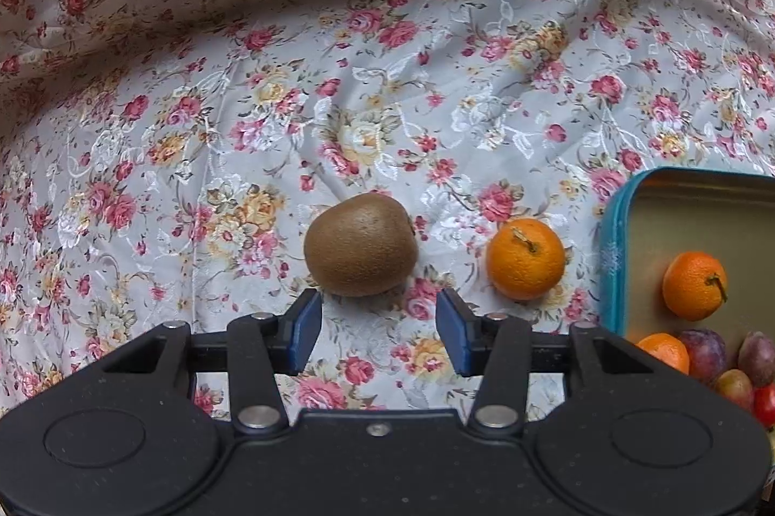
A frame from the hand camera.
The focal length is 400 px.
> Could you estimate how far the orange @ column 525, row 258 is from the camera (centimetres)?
~19.0 cm
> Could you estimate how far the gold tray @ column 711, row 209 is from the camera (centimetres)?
~21.3 cm
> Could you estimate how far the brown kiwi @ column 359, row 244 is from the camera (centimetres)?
~18.9 cm
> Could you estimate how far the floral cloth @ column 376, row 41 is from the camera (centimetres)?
~27.1 cm
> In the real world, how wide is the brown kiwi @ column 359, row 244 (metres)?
~0.055 m
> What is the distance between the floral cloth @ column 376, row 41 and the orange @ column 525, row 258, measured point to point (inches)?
~7.1 in
